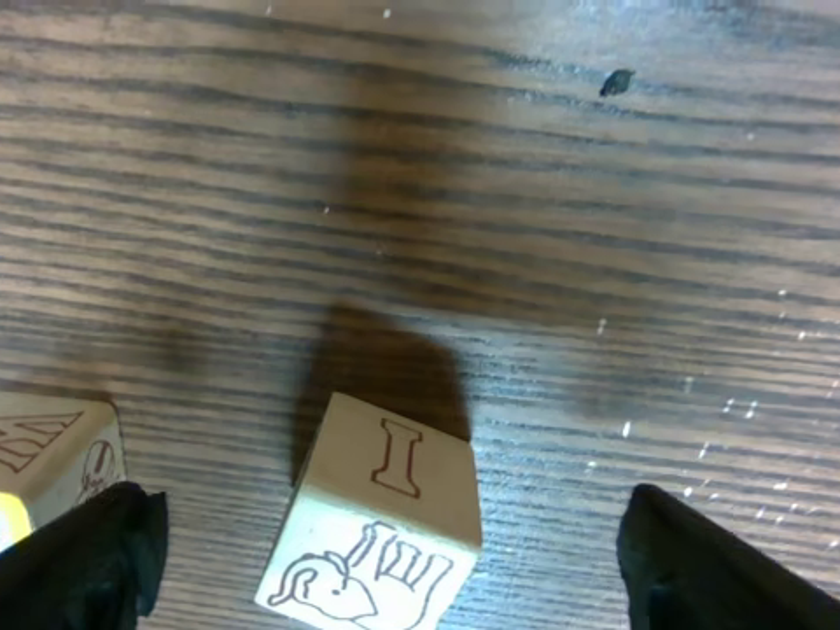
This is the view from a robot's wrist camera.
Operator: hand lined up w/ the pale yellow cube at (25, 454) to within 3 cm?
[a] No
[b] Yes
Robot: [a]
